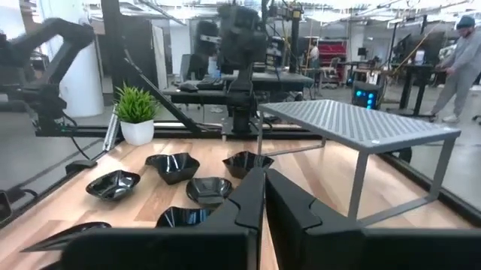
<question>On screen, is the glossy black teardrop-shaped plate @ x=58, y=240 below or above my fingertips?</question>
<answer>The glossy black teardrop-shaped plate @ x=58, y=240 appears below the fingertips in the camera image.</answer>
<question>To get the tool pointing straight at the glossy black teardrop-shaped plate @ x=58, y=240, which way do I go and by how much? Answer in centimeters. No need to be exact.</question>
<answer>Move the gripper 26 centimetres to the left and 20 centimetres down.</answer>
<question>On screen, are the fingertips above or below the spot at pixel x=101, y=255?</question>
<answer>In the picture, the fingertips are above the spot at pixel x=101, y=255.</answer>
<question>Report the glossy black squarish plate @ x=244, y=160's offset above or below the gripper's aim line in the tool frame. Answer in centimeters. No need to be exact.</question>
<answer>In the gripper frame, the vertical correction needed to align with the glossy black squarish plate @ x=244, y=160 is 20 centimetres down.</answer>
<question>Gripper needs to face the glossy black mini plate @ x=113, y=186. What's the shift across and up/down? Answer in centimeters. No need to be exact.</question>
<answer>The offset is 25 centimetres to the left and 19 centimetres down.</answer>
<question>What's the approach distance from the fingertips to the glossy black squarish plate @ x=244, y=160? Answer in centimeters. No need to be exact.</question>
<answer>About 40 centimetres along the axis.</answer>
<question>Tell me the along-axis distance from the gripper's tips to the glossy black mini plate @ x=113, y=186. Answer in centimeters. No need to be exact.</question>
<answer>Looks like 29 centimetres.</answer>
